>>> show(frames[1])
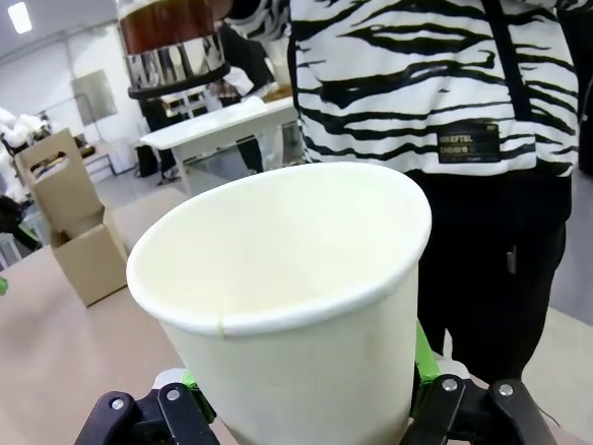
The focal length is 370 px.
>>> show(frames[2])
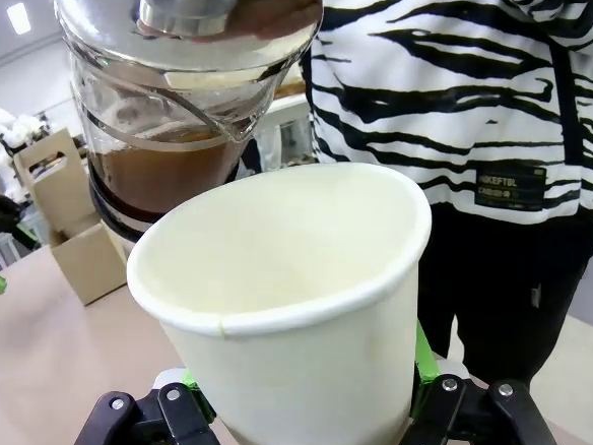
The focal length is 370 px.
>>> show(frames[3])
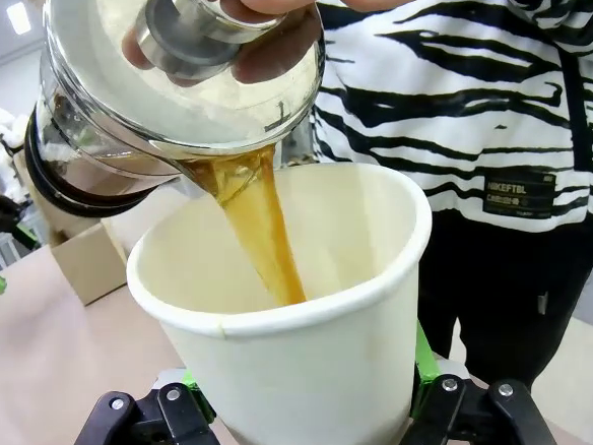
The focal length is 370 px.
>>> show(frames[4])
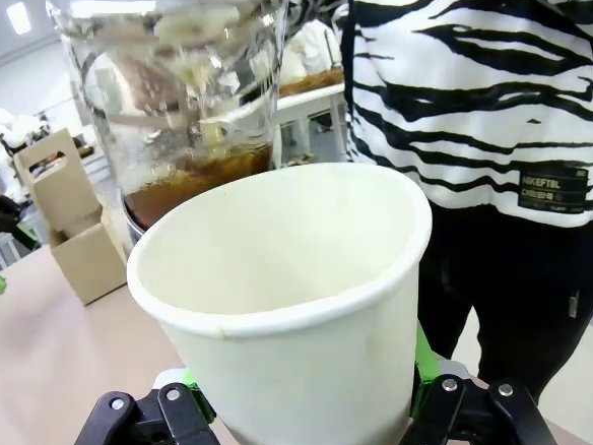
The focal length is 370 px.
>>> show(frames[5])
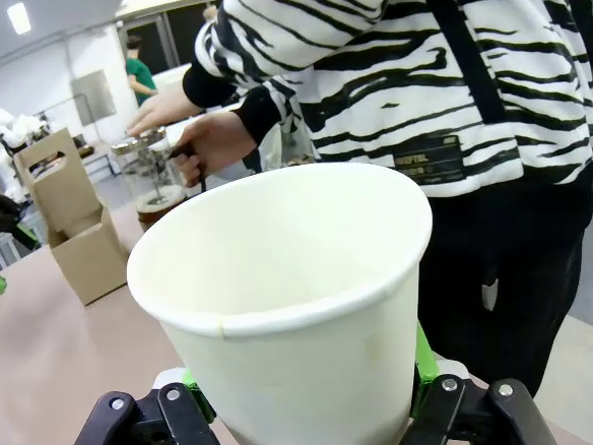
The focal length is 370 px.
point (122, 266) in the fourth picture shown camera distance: 1.5 ft
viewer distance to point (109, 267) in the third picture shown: 1.5 ft
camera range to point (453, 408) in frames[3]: 0.3 ft
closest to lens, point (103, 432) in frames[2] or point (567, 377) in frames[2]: point (103, 432) in frames[2]
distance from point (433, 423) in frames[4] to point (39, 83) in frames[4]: 21.5 ft
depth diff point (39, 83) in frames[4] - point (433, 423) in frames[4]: 14.9 ft
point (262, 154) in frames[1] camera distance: 11.1 ft
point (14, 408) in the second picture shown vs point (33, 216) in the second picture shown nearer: point (14, 408) in the second picture shown
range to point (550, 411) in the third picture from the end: 3.0 ft
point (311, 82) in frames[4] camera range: 6.2 ft
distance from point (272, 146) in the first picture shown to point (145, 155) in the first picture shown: 7.5 ft
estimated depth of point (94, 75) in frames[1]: 17.0 ft
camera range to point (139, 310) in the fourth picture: 1.3 ft
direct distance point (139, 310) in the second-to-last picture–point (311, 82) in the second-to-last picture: 5.7 ft
